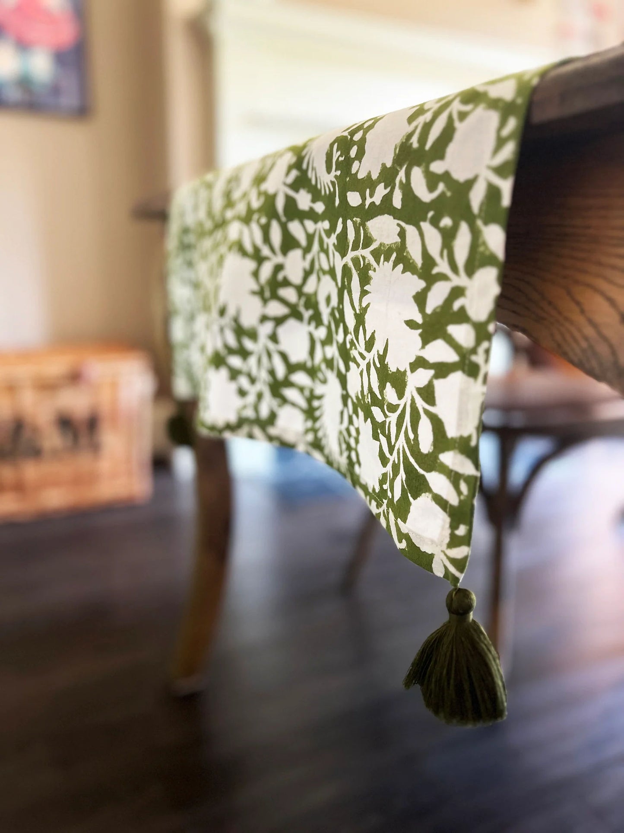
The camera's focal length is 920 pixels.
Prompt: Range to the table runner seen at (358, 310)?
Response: 56.1 cm.

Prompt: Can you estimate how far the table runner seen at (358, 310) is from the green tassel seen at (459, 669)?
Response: 21.9 cm.

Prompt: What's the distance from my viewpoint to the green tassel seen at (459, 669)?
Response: 48.7 cm.

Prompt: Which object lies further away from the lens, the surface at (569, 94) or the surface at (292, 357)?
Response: The surface at (292, 357).

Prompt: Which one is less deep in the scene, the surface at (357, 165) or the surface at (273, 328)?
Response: The surface at (357, 165).

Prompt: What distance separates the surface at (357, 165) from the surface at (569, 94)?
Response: 14.9 cm.

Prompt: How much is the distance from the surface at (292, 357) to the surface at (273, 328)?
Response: 2.6 cm.

